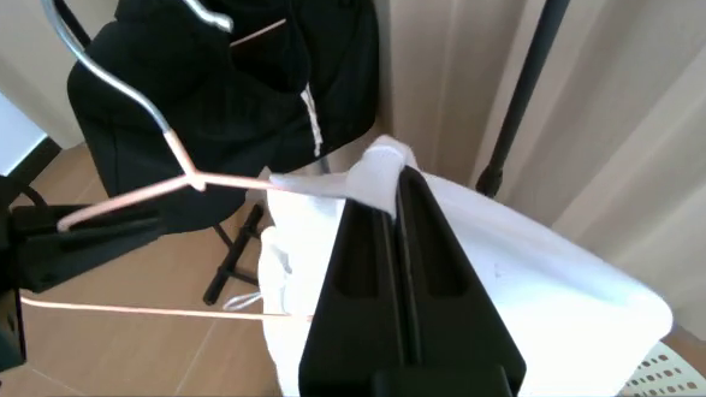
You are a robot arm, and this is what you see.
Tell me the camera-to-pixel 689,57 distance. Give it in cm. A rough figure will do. approx. 47 cm
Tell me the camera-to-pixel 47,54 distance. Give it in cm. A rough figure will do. approx. 102 cm
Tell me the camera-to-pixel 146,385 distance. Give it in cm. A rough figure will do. approx. 119 cm
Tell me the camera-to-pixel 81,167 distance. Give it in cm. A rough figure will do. approx. 164 cm
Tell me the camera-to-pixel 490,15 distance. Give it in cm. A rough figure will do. approx. 53 cm
